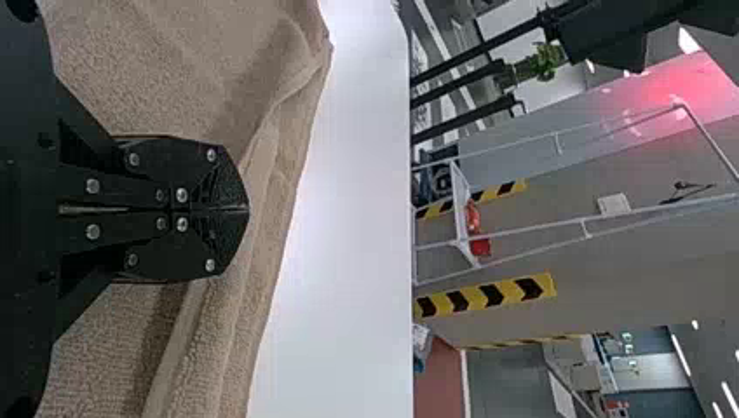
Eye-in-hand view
Between the point at (x=593, y=26) and the point at (x=305, y=87), the nearer to the camera turns out to be the point at (x=305, y=87).
Between the point at (x=633, y=20) and the point at (x=586, y=140), the nearer to the camera turns out to be the point at (x=633, y=20).
Between the point at (x=607, y=188) and the point at (x=659, y=385), the nearer to the camera turns out to be the point at (x=607, y=188).
Along the camera's viewing axis, the point at (x=638, y=340) is 38.5ft out.
The actual distance between the point at (x=305, y=87) and the point at (x=659, y=385) is close to 48.4ft.
